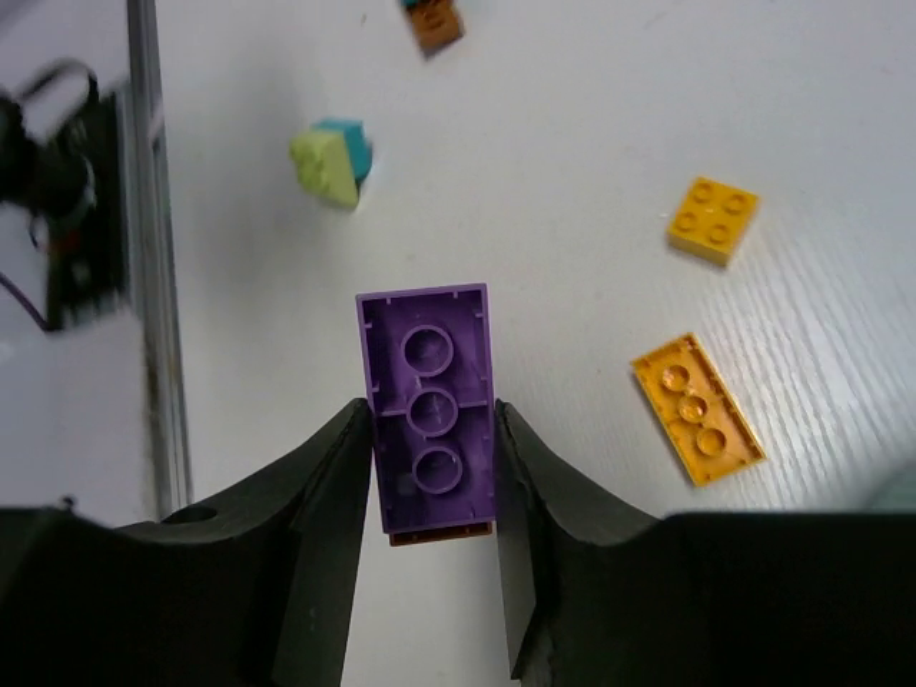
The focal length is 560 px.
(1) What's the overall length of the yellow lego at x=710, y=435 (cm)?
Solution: 6.3
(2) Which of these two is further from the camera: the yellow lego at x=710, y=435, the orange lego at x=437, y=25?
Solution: orange lego
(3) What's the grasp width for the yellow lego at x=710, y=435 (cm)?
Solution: 3.2
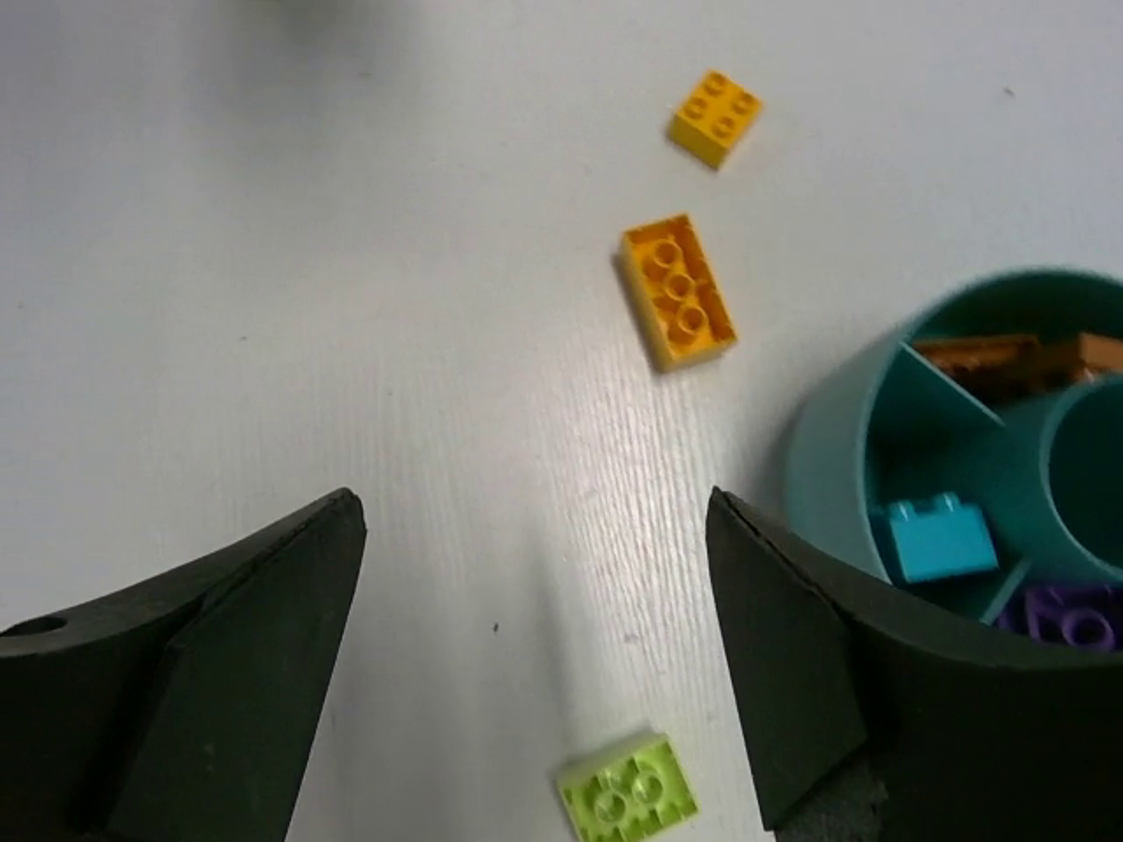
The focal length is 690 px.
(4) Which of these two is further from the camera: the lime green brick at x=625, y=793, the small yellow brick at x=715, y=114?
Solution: small yellow brick
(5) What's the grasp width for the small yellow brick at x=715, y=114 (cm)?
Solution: 3.1
